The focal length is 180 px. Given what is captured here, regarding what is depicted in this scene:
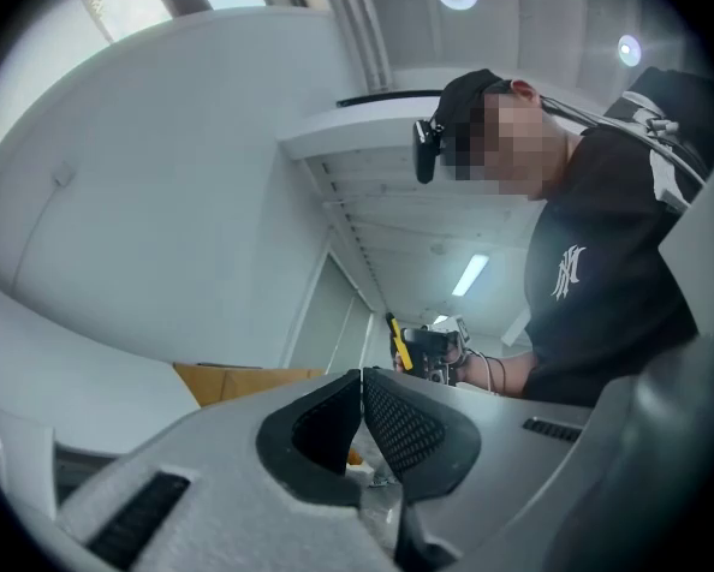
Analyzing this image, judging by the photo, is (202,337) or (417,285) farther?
(417,285)

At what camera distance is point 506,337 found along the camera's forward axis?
3.938 metres

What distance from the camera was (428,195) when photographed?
155.8 cm

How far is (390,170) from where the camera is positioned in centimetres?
143.8

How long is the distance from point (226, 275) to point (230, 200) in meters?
0.501

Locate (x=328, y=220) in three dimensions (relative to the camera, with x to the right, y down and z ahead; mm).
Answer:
(-336, -783, 2064)

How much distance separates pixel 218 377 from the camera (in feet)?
2.969

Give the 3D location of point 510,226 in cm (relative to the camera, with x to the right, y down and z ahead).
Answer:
(159.1, -60.5, 149.7)

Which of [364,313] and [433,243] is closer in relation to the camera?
[433,243]

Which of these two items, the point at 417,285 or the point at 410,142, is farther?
the point at 417,285

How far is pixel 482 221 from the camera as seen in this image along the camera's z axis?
1.596 metres

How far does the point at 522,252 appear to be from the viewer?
1.727 metres

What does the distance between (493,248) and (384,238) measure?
1.387 metres

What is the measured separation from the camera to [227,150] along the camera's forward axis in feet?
2.705

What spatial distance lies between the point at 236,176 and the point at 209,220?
1.146 feet

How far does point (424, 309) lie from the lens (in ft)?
13.550

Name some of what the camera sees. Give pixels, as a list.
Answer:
- knife (397, 338)

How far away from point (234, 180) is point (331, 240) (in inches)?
52.65
